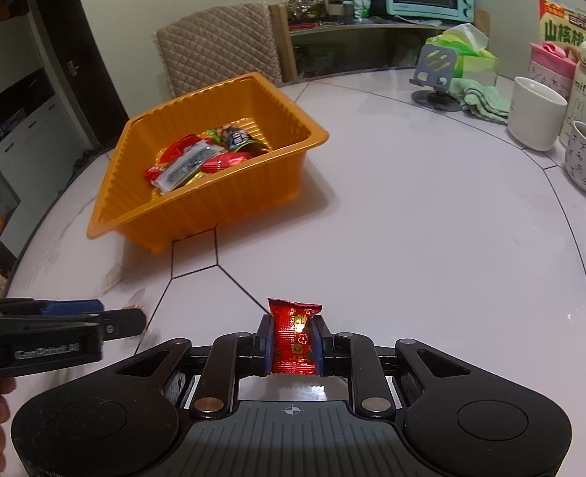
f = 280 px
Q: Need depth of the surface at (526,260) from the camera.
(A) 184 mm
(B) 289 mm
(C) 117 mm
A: (A) 184 mm
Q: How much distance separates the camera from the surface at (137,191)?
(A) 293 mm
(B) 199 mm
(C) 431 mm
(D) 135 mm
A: (A) 293 mm
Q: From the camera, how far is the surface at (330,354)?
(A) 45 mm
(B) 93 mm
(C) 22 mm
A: (B) 93 mm
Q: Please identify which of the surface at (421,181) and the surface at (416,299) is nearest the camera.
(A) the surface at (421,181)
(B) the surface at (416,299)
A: (B) the surface at (416,299)
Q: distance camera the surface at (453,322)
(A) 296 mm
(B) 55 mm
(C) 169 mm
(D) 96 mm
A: (C) 169 mm
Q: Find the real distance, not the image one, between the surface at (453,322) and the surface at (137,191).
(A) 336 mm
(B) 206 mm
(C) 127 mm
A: (A) 336 mm
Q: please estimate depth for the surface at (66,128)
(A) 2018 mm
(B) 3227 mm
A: (A) 2018 mm
